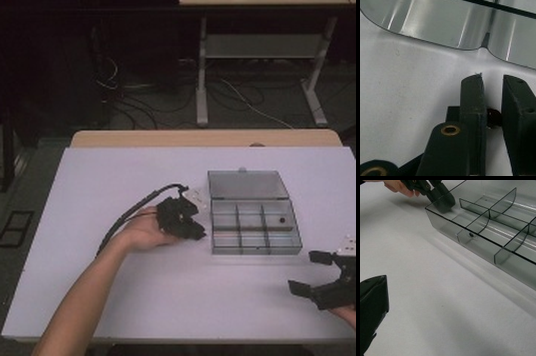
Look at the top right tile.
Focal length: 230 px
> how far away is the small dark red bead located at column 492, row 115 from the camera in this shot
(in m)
0.097 m.
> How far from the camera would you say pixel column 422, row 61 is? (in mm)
122 mm.
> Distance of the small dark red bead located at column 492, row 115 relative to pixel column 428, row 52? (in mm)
50 mm.
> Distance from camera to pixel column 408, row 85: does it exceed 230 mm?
No.
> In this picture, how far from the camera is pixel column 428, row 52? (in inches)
4.9 in.
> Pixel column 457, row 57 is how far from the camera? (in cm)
12.2 cm.
